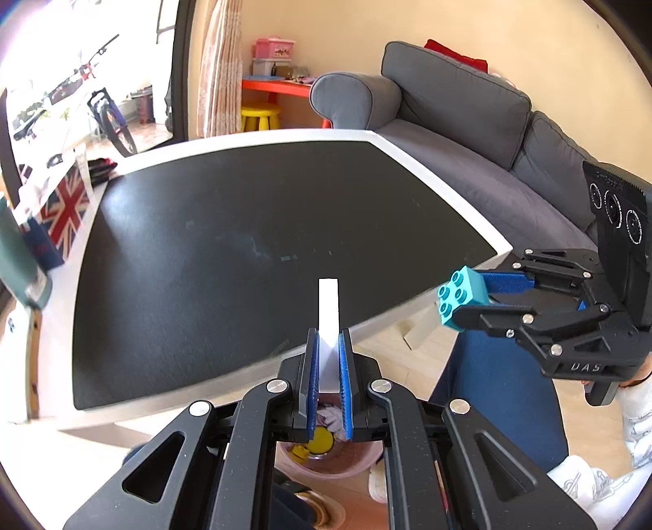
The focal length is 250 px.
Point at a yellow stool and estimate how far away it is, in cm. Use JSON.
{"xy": [268, 113], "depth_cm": 123.8}
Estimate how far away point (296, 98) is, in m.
1.450
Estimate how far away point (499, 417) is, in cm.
20.4
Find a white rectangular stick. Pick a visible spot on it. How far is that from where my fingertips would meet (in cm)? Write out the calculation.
Where the fingertips would meet: at (328, 342), depth ≈ 13.1 cm
White rectangular stick: at (329, 304), depth ≈ 12.2 cm
Forward = object depth - fingertip depth = 12.2 - 13.1 = -0.9 cm
Right of the fingertips ≈ 0.0 cm
Down from the fingertips ≈ -2.1 cm
Distance = √(forward² + right² + down²) = √((-0.9)² + 0.0² + (-2.1)²) = 2.3 cm
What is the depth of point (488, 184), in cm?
67.1
